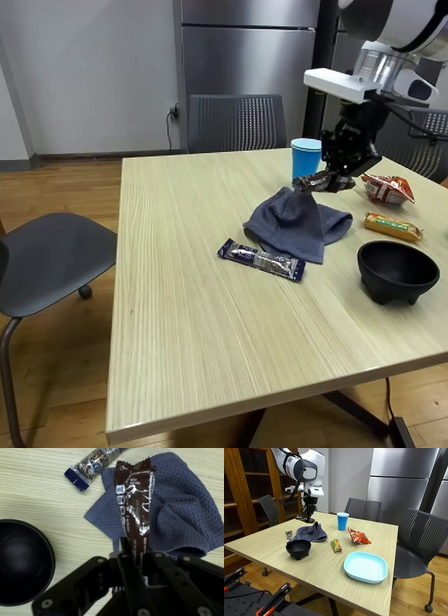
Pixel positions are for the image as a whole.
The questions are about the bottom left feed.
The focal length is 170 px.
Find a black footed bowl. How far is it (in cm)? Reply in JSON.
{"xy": [9, 562], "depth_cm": 27.7}
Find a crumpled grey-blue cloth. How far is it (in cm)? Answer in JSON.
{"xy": [186, 504], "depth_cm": 25.2}
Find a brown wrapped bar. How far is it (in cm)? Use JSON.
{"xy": [135, 508], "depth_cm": 13.0}
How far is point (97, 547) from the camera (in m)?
0.301
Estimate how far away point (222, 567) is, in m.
0.109
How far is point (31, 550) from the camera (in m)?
0.277
